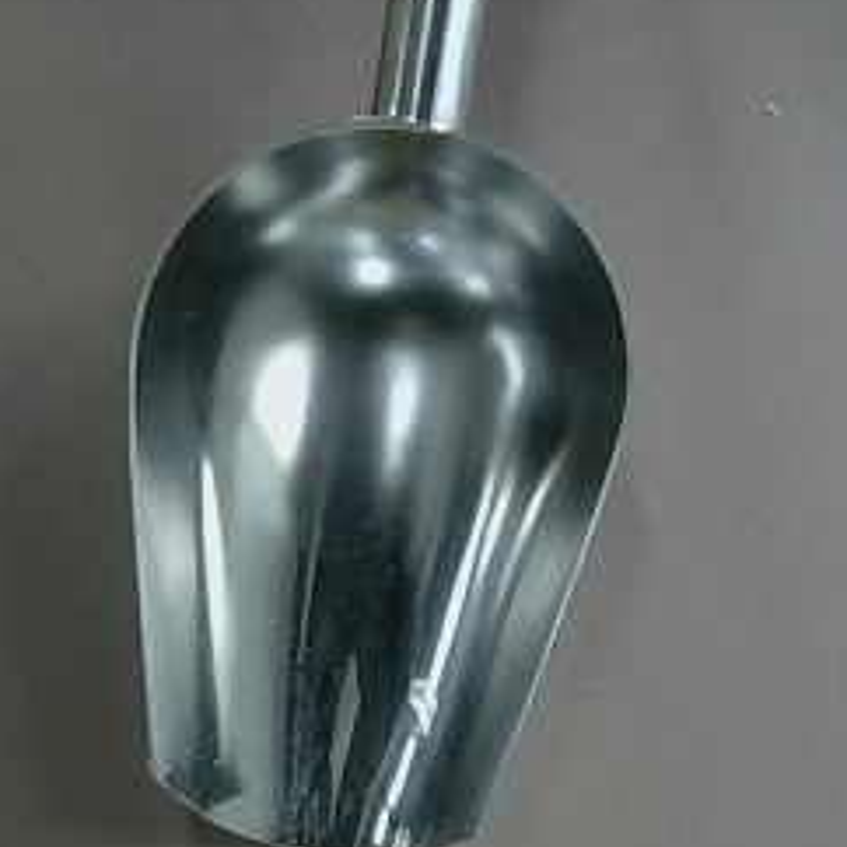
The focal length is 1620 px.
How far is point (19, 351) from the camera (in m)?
0.356
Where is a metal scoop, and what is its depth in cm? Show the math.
Location: (376, 488)
Opposite edges: (134, 334), (621, 334)
Span in the image = 621 - 134 = 487 px
Actual span ~ 9.4 cm
Depth = focal length * actual span / span in the image = 1620 * 9.4 / 487 = 31.3 cm
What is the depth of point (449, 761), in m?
0.332
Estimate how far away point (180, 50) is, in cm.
35.8
